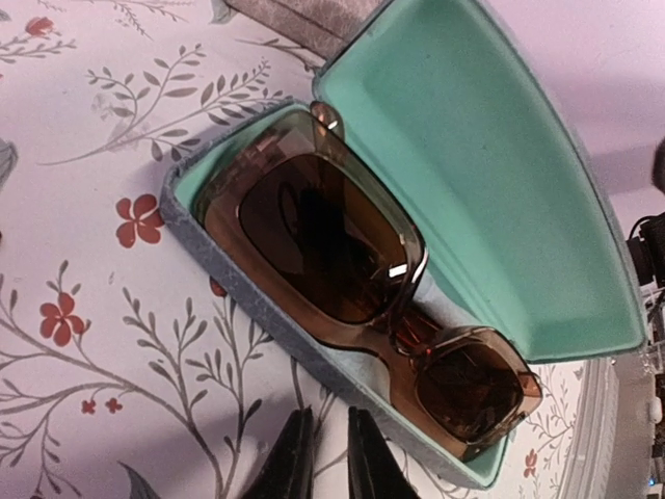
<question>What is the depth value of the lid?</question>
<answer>about 10.8 centimeters</answer>
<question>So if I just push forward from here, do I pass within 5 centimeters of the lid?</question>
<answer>no</answer>
